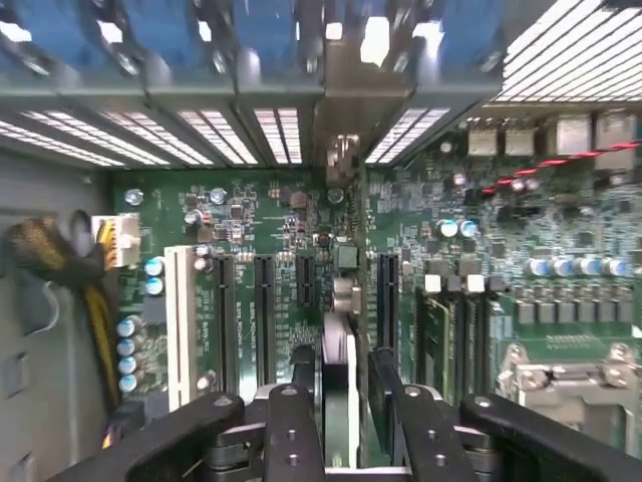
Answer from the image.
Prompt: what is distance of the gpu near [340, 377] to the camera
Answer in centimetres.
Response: 11.7cm

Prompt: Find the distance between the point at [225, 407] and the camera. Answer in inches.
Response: 3.9in

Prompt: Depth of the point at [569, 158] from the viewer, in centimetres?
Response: 16.1cm

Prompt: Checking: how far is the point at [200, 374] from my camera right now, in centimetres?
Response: 19.8cm

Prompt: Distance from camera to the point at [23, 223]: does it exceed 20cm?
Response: no

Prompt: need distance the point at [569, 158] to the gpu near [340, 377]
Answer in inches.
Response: 5.1in

